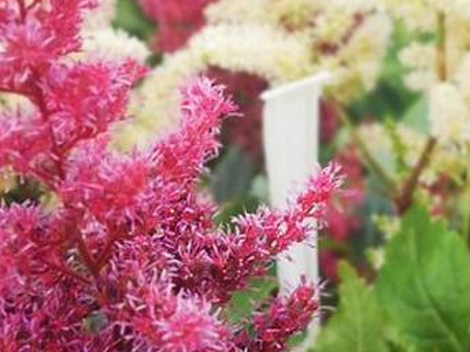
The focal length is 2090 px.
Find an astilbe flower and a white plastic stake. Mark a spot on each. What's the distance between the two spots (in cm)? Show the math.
Astilbe flower: pixel (67, 285), depth ≈ 51.9 cm
White plastic stake: pixel (293, 163), depth ≈ 62.0 cm
Difference in the image plane ≈ 5.4 cm
Depth difference = 62.0 - 51.9 = 10.1 cm
Total distance = √(difference in the image plane² + depth difference²) = √(5.4² + 10.1²) = 11.5 cm
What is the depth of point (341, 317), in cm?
66.2
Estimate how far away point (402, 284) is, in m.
0.650
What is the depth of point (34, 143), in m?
0.512
